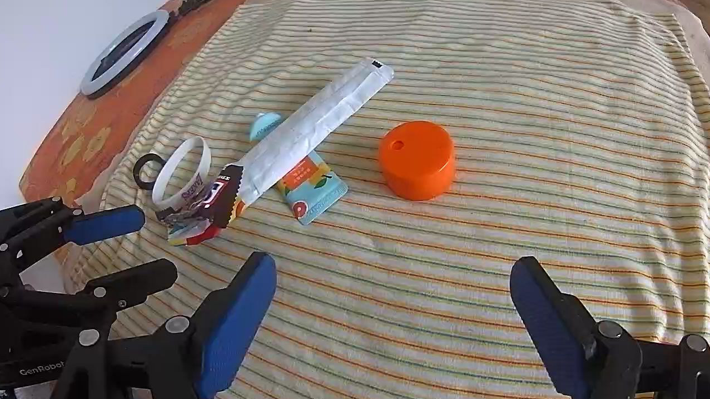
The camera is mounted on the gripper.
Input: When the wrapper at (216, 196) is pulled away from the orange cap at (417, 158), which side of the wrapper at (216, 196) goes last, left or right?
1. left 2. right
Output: 2
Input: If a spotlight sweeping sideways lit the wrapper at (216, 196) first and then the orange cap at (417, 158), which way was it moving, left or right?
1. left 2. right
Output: 2
